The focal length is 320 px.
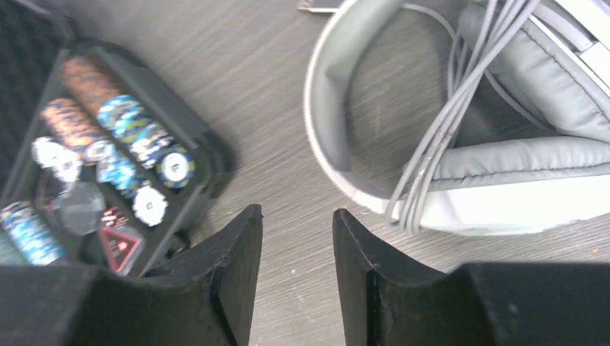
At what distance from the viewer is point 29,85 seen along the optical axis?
0.347 m

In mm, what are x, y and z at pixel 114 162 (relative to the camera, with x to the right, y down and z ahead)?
(-191, -11, 316)

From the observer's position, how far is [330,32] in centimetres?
24.1

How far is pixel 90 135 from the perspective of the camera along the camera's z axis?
317 mm

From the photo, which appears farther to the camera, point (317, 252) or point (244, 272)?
point (317, 252)

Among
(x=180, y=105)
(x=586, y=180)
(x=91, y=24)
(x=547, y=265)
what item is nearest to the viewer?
(x=547, y=265)

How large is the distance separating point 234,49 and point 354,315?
0.971 feet

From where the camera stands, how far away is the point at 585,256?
23.5cm

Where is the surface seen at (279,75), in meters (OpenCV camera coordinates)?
(-0.024, -0.094, 0.307)

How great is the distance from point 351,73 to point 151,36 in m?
0.235

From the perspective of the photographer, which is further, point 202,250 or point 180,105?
point 180,105

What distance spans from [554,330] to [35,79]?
0.464 m

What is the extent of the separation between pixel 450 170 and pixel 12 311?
7.50 inches

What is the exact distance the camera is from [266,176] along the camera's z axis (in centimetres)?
32.1

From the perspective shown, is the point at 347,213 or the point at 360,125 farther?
the point at 360,125

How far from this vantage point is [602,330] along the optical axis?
30 millimetres

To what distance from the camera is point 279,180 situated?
0.317 meters

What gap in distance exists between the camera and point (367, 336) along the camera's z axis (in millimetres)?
71

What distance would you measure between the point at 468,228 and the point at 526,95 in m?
0.081

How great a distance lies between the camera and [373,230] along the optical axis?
0.289 m

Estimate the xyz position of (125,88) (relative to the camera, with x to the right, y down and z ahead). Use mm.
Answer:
(-173, -82, 307)

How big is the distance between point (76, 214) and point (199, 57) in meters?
0.214

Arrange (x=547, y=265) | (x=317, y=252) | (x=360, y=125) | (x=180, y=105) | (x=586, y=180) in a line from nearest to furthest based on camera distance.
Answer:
(x=547, y=265)
(x=586, y=180)
(x=360, y=125)
(x=317, y=252)
(x=180, y=105)
